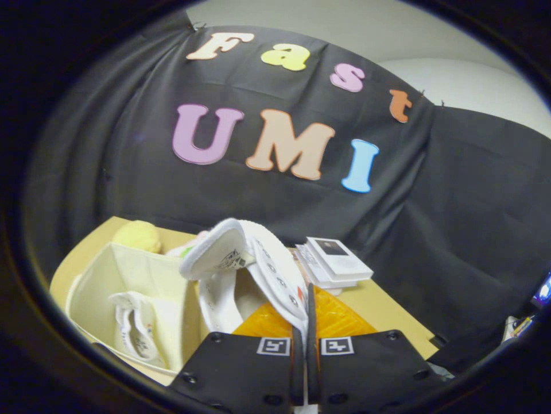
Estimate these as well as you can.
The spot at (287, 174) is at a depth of 35.8 in.
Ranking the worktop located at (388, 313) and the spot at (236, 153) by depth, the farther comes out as the spot at (236, 153).
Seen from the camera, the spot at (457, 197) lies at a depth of 26.3 in.
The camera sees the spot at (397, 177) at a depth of 37.1 in.
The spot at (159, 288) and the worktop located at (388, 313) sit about 27.4 in from each other.
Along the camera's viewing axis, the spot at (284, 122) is 32.1 in out.
